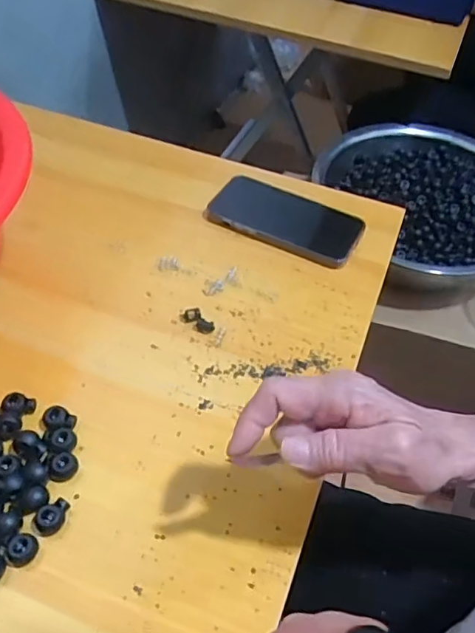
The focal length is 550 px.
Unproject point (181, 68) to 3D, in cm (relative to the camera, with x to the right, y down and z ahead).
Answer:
(-17.2, -76.7, 172.8)

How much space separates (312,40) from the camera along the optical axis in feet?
2.806

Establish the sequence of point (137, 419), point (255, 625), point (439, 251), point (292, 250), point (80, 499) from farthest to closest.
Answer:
point (439, 251) → point (292, 250) → point (137, 419) → point (80, 499) → point (255, 625)

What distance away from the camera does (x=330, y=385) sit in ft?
0.909

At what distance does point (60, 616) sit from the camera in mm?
311

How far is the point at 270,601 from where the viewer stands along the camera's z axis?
0.321 metres

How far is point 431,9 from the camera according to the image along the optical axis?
2.957 ft

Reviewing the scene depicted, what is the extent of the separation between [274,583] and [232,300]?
0.768ft

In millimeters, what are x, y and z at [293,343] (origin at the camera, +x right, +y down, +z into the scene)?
(47, 22, 452)

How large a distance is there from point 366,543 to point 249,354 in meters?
0.177

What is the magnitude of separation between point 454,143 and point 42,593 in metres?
0.848

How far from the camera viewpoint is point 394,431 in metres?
0.263

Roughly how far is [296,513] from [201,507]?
0.207 feet

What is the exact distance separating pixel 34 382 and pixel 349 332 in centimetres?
25.4

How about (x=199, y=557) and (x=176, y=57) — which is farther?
(x=176, y=57)

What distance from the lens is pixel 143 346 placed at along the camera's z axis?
1.454 feet

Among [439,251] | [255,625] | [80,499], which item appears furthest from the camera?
[439,251]

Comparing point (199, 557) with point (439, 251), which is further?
point (439, 251)

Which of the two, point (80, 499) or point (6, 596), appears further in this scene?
point (80, 499)

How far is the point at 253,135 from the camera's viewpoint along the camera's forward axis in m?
1.355

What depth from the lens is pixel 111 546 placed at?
339mm

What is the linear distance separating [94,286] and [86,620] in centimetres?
27.1

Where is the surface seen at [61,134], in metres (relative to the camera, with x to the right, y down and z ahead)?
(-0.198, -0.205, 0.633)
